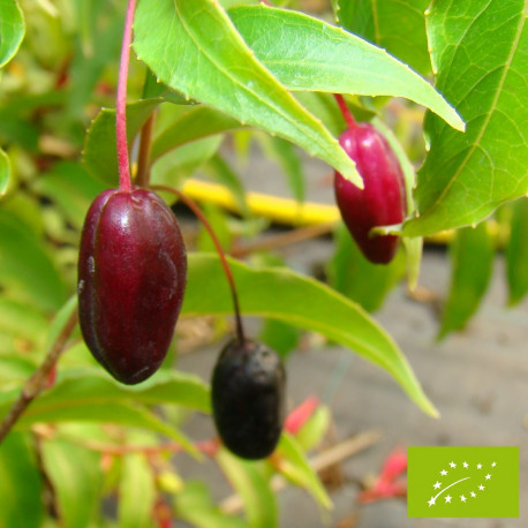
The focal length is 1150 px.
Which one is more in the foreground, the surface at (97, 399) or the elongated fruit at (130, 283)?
the elongated fruit at (130, 283)
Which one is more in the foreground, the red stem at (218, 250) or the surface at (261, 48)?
the surface at (261, 48)
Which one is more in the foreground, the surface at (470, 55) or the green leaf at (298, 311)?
the surface at (470, 55)
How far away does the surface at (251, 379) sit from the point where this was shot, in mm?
156 mm
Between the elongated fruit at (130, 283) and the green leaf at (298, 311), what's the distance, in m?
0.051 m
